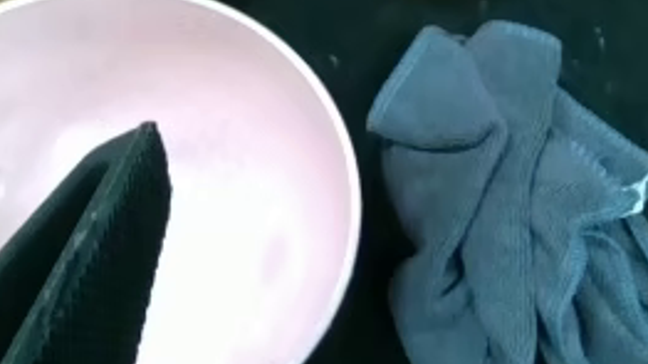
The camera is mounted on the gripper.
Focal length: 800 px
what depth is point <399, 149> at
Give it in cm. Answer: About 28.9 centimetres.
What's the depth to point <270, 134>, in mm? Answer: It's 281 millimetres away.
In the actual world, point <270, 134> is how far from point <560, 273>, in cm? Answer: Straight line: 10.8 centimetres.
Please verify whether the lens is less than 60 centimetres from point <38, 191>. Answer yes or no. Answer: yes
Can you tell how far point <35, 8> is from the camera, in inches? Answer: Close to 10.0 inches.
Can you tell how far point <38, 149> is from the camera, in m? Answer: Looks like 0.291 metres.
